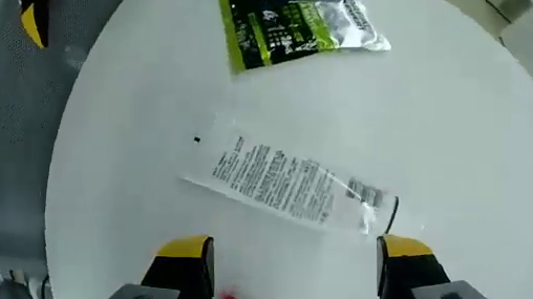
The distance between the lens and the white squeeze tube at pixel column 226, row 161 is 15 centimetres.
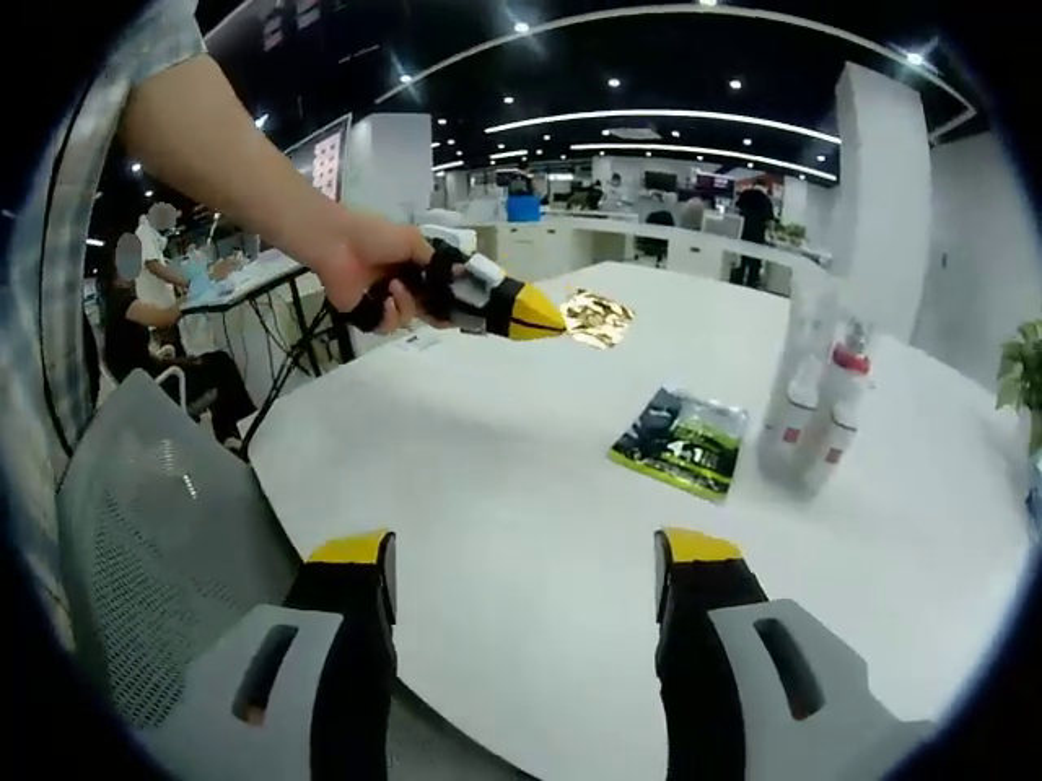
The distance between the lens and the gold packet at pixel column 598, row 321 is 29 centimetres.
